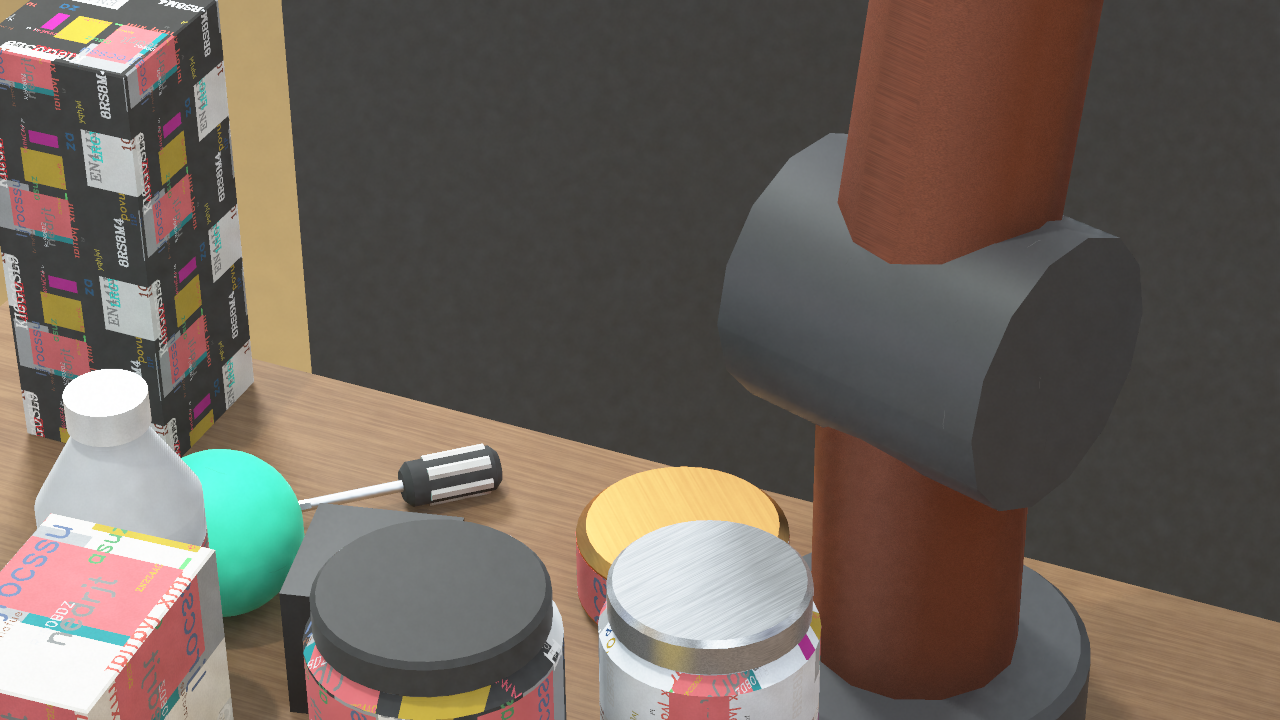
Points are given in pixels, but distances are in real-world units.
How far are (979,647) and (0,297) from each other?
213.9cm

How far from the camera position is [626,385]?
5.459ft

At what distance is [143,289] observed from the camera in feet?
4.135

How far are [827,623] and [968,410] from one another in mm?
147

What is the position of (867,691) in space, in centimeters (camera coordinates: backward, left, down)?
(-113.2, -8.4, 12.2)

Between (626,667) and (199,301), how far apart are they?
346mm

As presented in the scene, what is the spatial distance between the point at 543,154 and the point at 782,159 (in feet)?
0.450

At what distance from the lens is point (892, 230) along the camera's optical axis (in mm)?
1032

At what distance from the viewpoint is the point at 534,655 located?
1018 millimetres

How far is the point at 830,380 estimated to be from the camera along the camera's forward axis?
1053 millimetres

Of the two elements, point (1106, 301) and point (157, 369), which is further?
point (157, 369)

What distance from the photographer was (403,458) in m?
1.317

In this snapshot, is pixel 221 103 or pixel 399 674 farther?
pixel 221 103

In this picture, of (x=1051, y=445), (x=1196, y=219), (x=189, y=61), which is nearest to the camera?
(x=1051, y=445)

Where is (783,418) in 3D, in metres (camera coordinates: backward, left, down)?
(-1.630, -0.076, 0.031)

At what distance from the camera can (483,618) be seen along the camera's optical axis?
39.93 inches

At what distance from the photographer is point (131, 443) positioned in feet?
3.567
